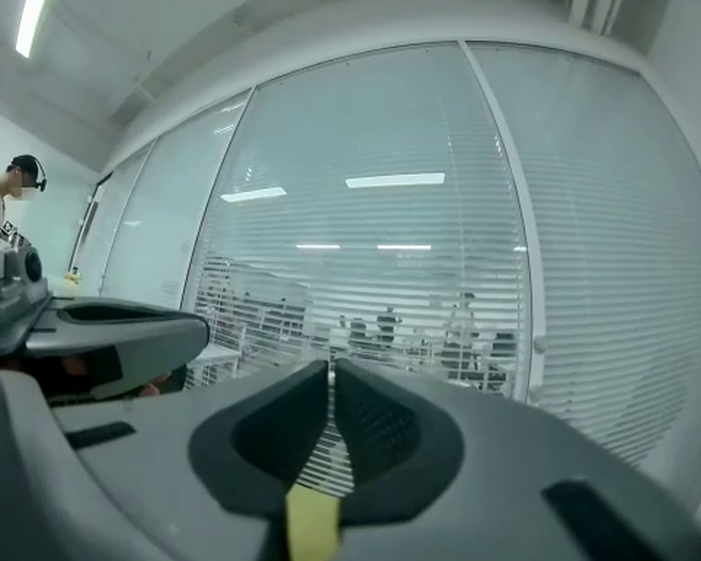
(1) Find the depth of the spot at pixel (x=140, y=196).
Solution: 93.2 centimetres
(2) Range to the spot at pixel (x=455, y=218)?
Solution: 46.5 centimetres
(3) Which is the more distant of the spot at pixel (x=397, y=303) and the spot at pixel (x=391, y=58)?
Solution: The spot at pixel (x=391, y=58)
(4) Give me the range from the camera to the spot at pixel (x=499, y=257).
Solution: 42.9 centimetres
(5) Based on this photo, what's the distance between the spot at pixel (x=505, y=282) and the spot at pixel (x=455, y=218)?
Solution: 17.6 centimetres
